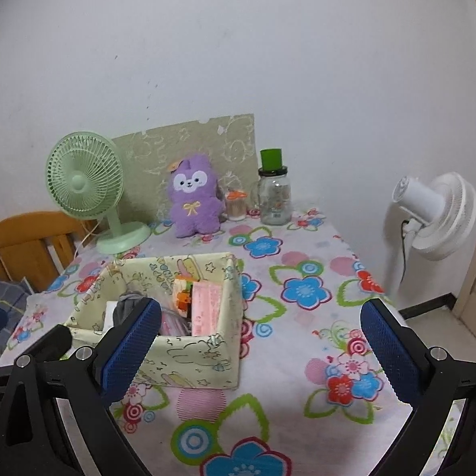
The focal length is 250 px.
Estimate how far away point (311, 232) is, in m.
0.59
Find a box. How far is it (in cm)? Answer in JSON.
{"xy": [207, 362], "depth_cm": 21.5}
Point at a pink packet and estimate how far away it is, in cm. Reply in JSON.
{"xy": [207, 293], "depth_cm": 31.3}
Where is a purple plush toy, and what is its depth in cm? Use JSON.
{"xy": [196, 210], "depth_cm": 61.0}
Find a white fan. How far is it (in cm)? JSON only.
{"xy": [442, 208], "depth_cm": 60.0}
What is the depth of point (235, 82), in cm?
60.8
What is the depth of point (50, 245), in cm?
72.3
